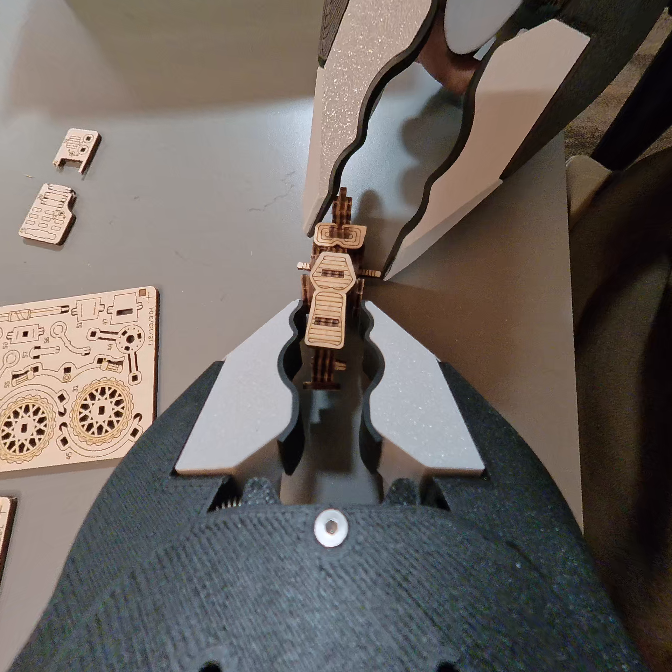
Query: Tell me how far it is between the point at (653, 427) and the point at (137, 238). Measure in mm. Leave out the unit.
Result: 288
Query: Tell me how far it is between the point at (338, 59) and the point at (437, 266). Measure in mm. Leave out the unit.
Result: 99
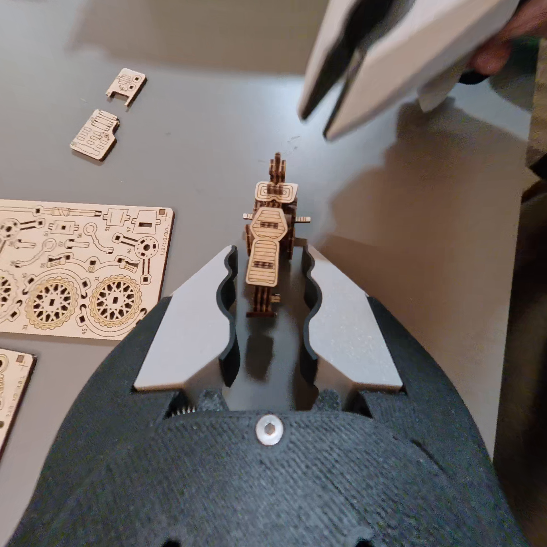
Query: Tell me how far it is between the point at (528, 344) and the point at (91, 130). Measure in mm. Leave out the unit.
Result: 341
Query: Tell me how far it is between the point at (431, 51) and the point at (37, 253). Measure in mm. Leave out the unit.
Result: 235
